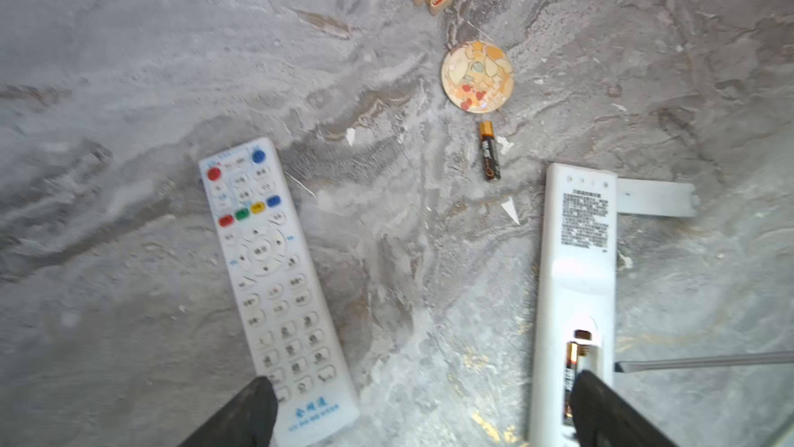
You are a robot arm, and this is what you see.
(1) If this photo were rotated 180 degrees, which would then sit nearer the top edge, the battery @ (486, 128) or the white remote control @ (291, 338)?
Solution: The white remote control
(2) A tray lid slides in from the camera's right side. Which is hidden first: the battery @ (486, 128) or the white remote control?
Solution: The battery
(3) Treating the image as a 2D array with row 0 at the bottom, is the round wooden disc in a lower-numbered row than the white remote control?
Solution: No
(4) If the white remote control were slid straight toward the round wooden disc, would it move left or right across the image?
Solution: Right
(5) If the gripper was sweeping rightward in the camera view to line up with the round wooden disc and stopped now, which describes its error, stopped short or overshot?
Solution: Stopped short
